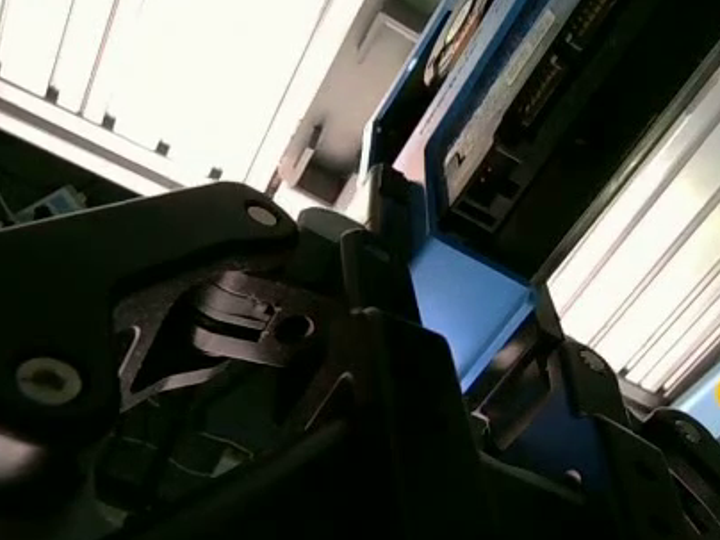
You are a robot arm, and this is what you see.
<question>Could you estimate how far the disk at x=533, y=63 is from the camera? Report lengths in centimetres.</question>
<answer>Roughly 12.7cm.</answer>
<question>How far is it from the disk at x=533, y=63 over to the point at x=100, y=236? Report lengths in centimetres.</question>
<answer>Roughly 8.1cm.</answer>
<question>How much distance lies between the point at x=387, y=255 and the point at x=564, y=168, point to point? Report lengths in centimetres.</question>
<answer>Roughly 3.7cm.</answer>
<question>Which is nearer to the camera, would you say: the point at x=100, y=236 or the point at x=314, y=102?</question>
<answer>The point at x=100, y=236.</answer>
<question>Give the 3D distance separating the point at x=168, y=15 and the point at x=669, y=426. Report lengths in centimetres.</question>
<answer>Roughly 42.4cm.</answer>
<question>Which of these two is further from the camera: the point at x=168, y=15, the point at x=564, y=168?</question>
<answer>The point at x=168, y=15.</answer>
